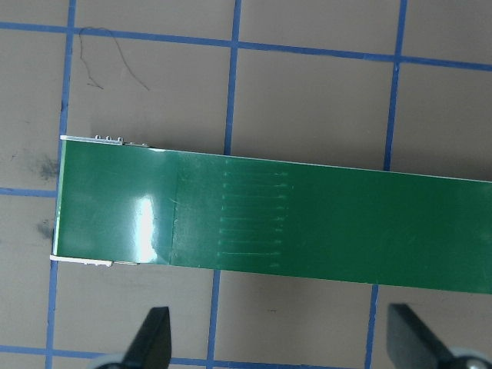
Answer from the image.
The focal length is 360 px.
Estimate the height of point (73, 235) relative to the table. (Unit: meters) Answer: around 0.070 m
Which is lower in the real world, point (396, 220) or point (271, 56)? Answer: point (271, 56)
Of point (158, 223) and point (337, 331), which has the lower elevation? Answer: point (337, 331)
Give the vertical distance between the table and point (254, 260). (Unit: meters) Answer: around 0.072 m
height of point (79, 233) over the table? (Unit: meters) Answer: around 0.070 m
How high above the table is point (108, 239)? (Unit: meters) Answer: around 0.071 m
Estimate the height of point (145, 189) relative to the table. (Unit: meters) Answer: around 0.071 m
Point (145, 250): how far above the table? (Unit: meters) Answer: around 0.071 m
